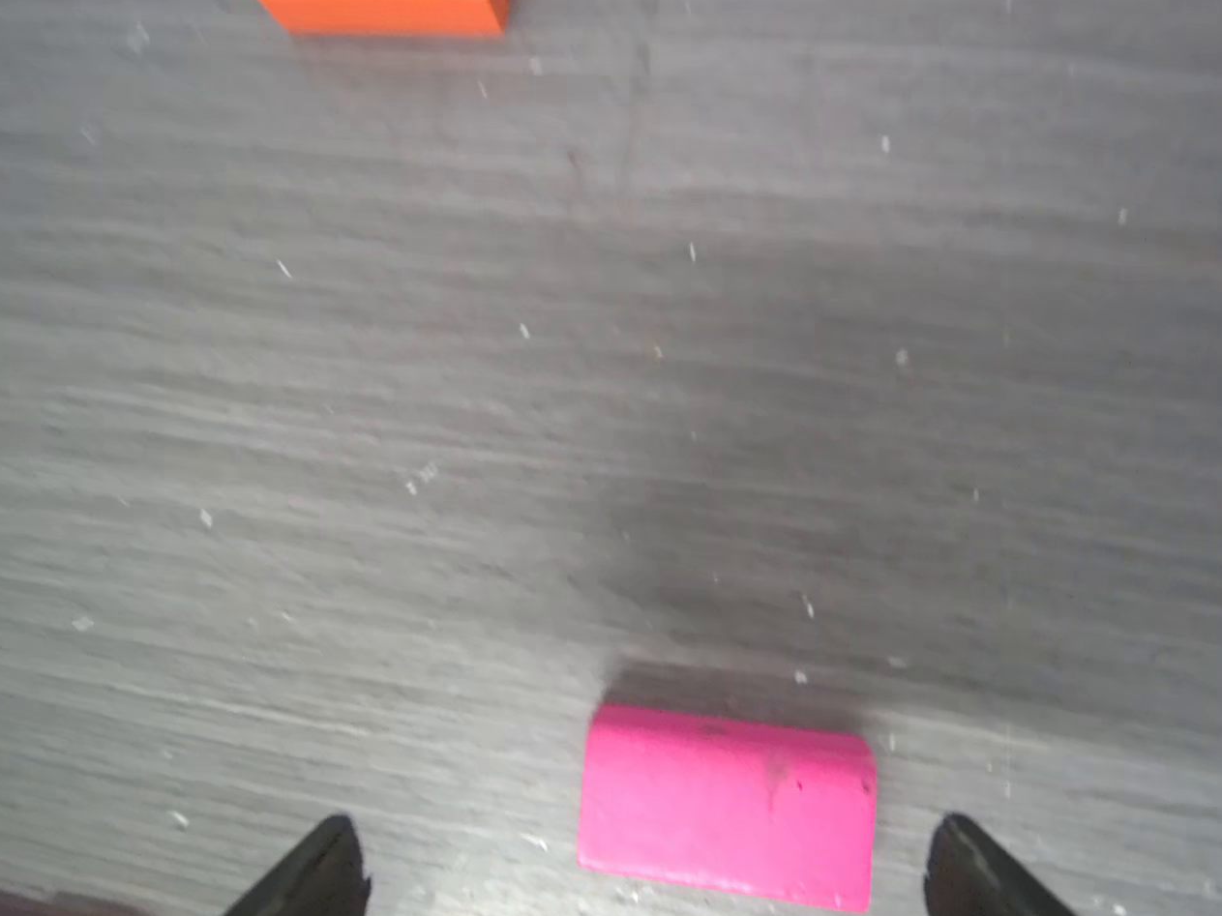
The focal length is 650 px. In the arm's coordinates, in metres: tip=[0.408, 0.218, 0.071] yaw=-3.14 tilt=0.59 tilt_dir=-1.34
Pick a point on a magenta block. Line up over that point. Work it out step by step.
Magenta block: at (727, 806)
Spot straight below the gripper: (689, 762)
Gap right in the image ≈ 0.008 m
Gap up in the image ≈ -0.008 m
Image right, in the arm's axes = (cos(yaw), sin(yaw)) = (cos(-3.14), sin(-3.14)) = (-1.000, -0.002)
Image up, in the arm's axes = (-sin(yaw), cos(yaw)) = (0.002, -1.000)
Move = gap right × image right + gap up × image up = 0.008 × (-1.000, -0.002) + (-0.008) × (0.002, -1.000) = (-0.008, 0.008) m
Goal = tip + move = (0.408, 0.218) + (-0.008, 0.008) = (0.400, 0.226) m
Distance to move = √((-0.008)² + 0.008²) = 0.011 m
Lined up before moving (within 0.02 m)? 0.011 < 0.02, so yes
